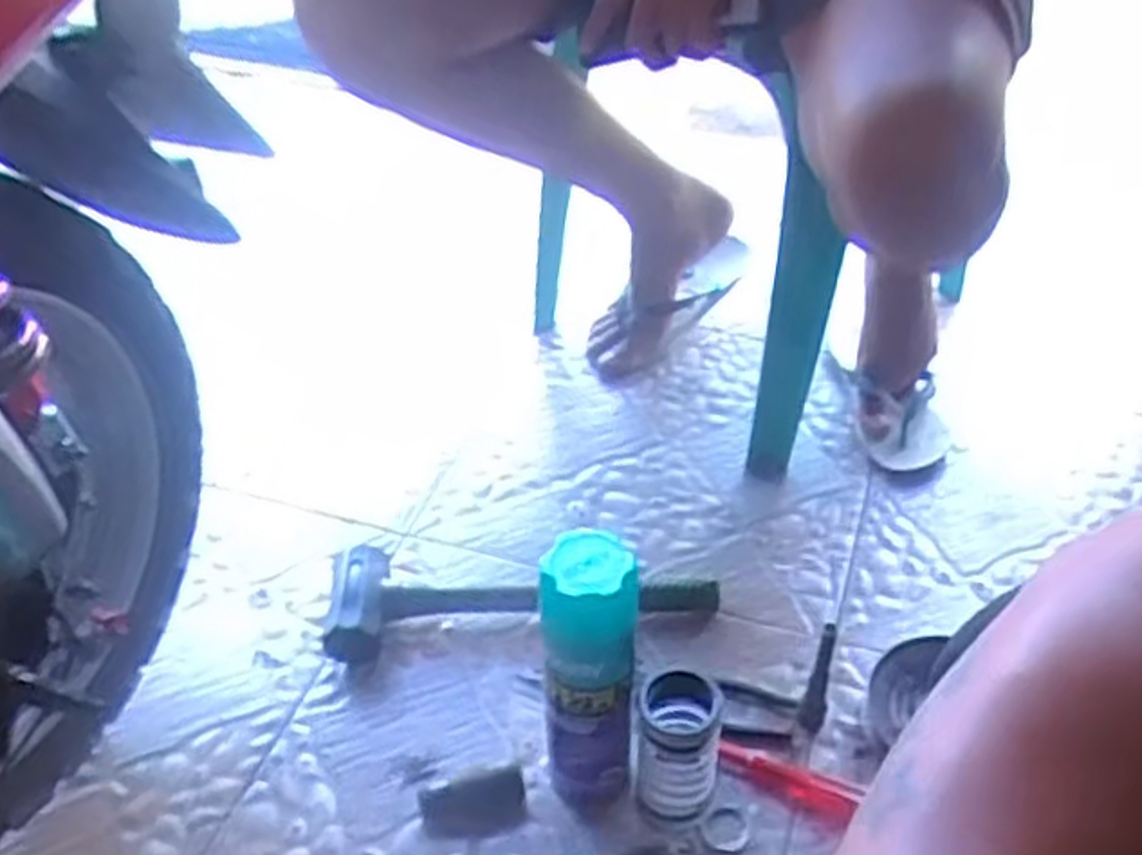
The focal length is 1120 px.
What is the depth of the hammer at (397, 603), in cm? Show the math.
Opposite edges: (329, 605), (718, 603)
Real size parallel to the image plane: about 33.9 cm
Apparent size = sqrt((718 - 329)^2 + (605 - 603)^2) = 389 px
Depth = focal length * real size / apparent size = 1120 * 33.9 / 389 = 97.6 cm
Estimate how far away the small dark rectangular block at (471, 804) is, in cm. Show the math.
Opposite edges: (419, 813), (526, 793)
Real size parallel to the image plane: about 8.1 cm
Apparent size = sqrt((526 - 419)^2 + (813 - 793)^2) = 109 px
Depth = focal length * real size / apparent size = 1120 * 8.1 / 109 = 83.2 cm
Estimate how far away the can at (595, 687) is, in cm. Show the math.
Opposite edges: (588, 528), (588, 810)
Real size parallel to the image plane: about 20.0 cm
Apparent size = 810 - 528 = 282 px
Depth = focal length * real size / apparent size = 1120 * 20.0 / 282 = 79.4 cm
